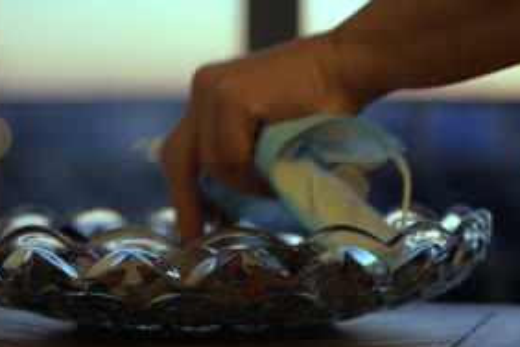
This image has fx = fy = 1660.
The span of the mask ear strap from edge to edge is 0.005 metres.
